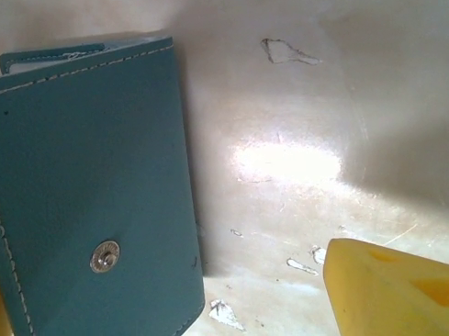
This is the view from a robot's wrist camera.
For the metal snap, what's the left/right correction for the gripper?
0.020 m left
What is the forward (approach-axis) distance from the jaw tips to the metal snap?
0.006 m
